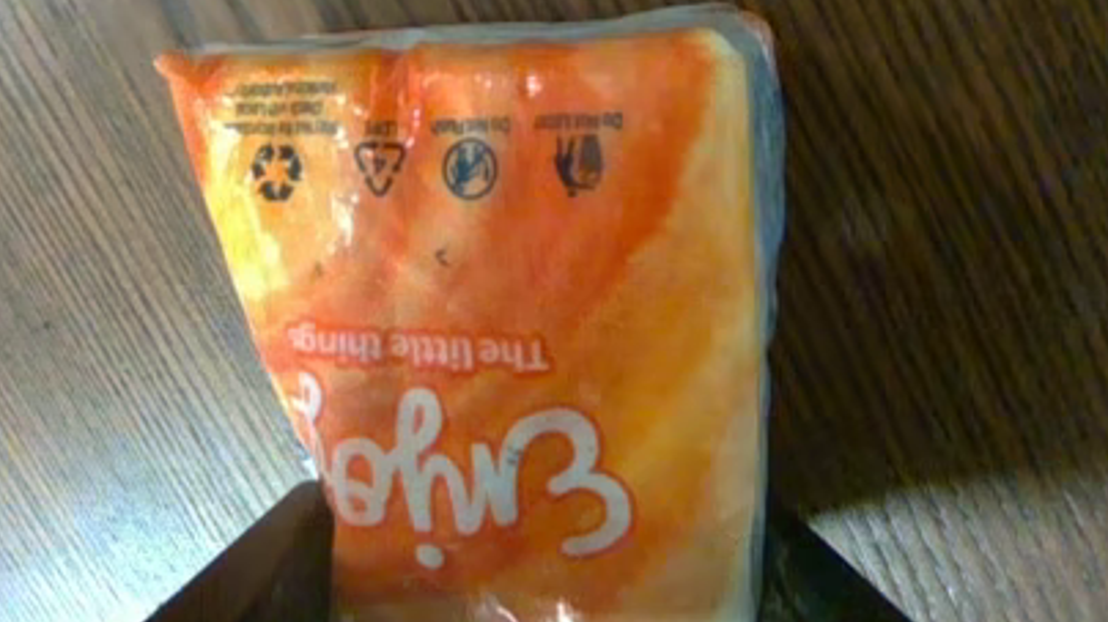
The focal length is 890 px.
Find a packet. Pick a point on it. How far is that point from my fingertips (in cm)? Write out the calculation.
Where the fingertips would meet: at (524, 531), depth ~ 9.5 cm
Packet: at (495, 190), depth ~ 7.0 cm
Forward = object depth - fingertip depth = 7.0 - 9.5 = -2.5 cm
Right of the fingertips ~ -0.2 cm
Down from the fingertips ~ -3.6 cm
Straight-line distance = sqrt(forward**2 + right**2 + down**2) = sqrt((-2.5)**2 + (-0.2)**2 + (-3.6)**2) = 4.4 cm
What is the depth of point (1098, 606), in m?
0.090
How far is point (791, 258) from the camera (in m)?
0.090
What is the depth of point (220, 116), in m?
0.078
